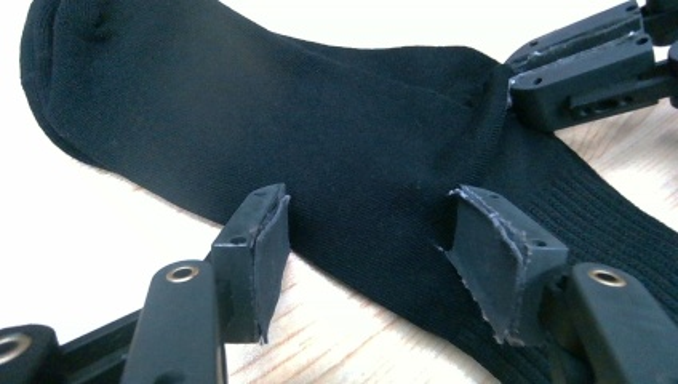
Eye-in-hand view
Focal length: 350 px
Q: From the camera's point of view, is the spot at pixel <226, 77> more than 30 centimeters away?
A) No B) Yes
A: A)
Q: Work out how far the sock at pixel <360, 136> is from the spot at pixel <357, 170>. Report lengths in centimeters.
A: 1.5 centimeters
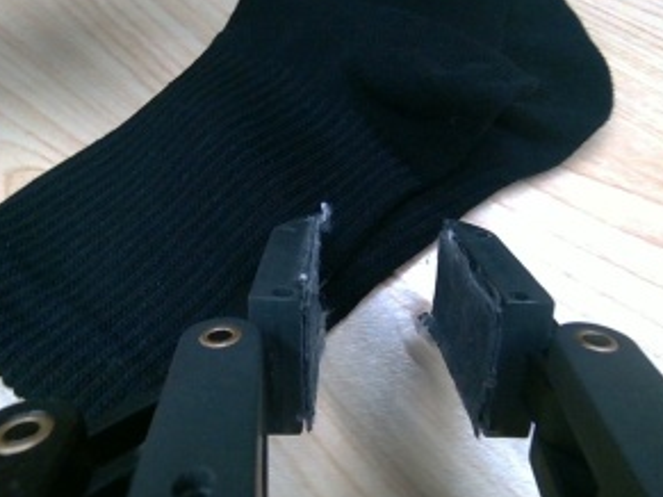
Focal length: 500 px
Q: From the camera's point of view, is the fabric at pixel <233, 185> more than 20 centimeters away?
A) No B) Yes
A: A)
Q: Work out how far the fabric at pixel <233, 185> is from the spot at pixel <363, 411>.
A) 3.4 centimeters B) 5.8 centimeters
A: B)
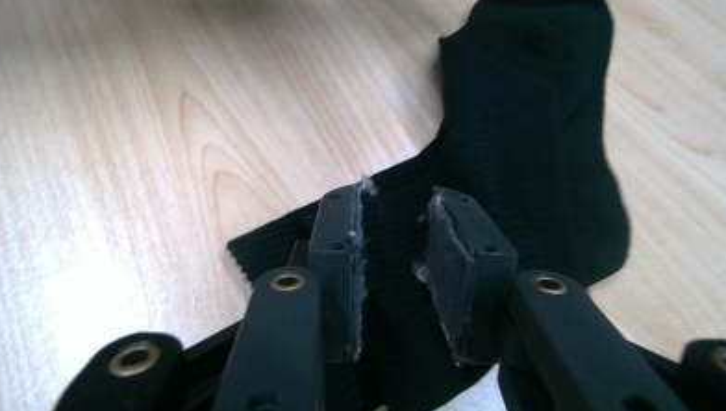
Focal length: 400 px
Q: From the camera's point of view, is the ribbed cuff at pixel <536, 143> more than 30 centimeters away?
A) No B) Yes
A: A)
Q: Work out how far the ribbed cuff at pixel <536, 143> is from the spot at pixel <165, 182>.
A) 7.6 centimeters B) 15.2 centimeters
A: B)
